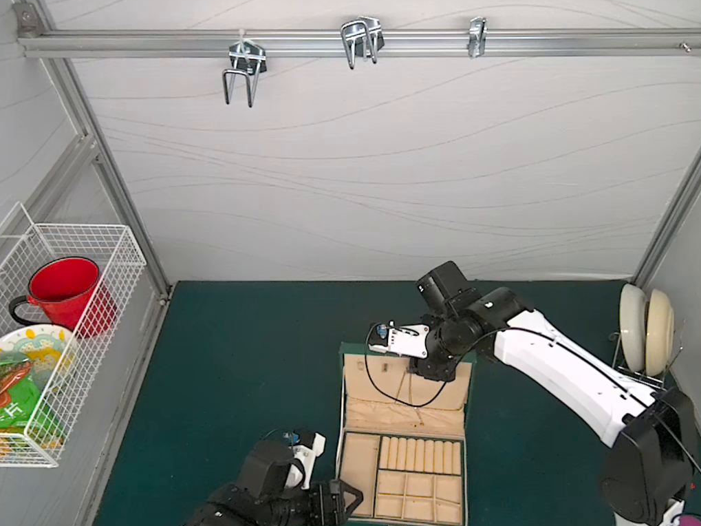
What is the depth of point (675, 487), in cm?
53.4
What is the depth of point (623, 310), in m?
0.955
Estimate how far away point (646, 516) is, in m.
0.514
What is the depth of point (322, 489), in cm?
73.7
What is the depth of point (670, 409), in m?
0.509
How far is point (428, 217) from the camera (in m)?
1.139
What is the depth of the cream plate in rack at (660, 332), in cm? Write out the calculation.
Edges: (660, 290), (660, 374)
Physical size: about 16.3 cm
Size in the image = 374 - 290 = 84 px
Focal length: about 500 px
Depth = focal length * physical size / size in the image = 500 * 16.3 / 84 = 97.0 cm
